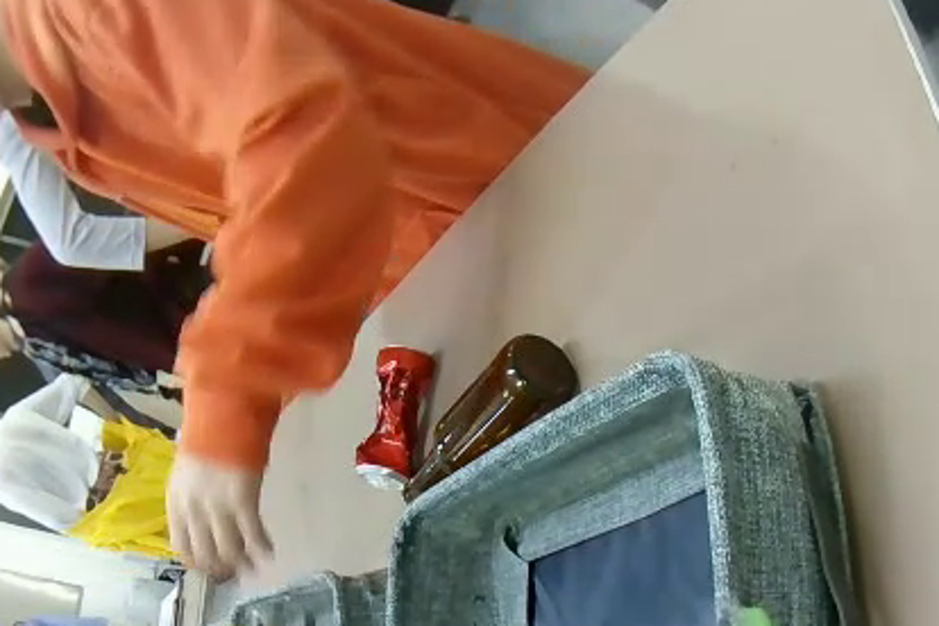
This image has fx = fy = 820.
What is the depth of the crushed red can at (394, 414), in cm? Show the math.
Actual span ~ 12.8 cm
Endpoints: (379, 487), (409, 347)
Span in pixels = sqrt((409 - 379)**2 + (487 - 347)**2) = 143 px
Distance from the camera = focal length * actual span / span in pixels = 820 * 12.8 / 143 = 73.4 cm
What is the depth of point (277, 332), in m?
0.602
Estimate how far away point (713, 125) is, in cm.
45.8
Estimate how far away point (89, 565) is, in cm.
583.1
